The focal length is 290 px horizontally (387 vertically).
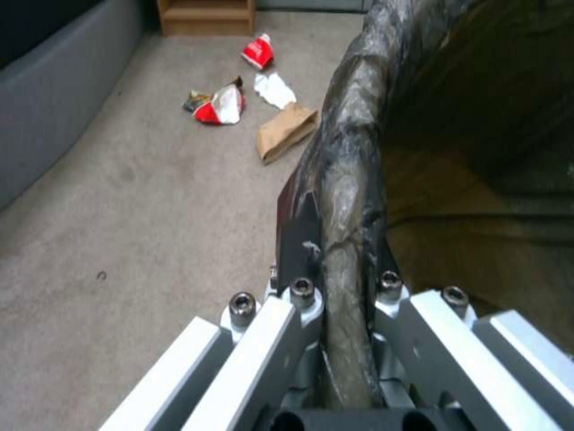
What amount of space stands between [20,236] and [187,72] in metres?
0.665

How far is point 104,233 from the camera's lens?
0.600m

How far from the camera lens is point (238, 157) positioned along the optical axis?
765 millimetres

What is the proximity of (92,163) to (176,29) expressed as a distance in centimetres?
73.8

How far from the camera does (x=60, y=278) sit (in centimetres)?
53.1

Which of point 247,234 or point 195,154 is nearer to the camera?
point 247,234

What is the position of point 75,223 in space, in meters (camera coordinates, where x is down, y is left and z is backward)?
(0.010, 0.449, -0.614)

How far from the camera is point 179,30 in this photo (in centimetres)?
127.1

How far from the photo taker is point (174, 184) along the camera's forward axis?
2.285ft

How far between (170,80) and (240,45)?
353 mm

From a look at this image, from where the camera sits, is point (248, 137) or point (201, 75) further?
point (201, 75)

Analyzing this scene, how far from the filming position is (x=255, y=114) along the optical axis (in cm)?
89.6

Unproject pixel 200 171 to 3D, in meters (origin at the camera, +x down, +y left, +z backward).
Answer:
(-0.087, 0.215, -0.730)

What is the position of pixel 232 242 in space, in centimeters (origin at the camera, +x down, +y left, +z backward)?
(3.7, 10.9, -59.4)

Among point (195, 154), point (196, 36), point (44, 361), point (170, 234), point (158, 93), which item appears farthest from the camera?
point (196, 36)

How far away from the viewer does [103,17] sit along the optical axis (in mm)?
889

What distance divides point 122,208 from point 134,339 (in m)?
0.270

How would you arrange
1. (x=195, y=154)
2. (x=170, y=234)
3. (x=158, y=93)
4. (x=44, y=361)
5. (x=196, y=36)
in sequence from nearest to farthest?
(x=44, y=361), (x=170, y=234), (x=195, y=154), (x=158, y=93), (x=196, y=36)

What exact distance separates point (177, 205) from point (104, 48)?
0.556m

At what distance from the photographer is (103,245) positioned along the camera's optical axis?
0.581m

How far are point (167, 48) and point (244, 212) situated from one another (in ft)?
2.775

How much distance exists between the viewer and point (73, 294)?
20.12 inches

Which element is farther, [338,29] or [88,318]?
[338,29]
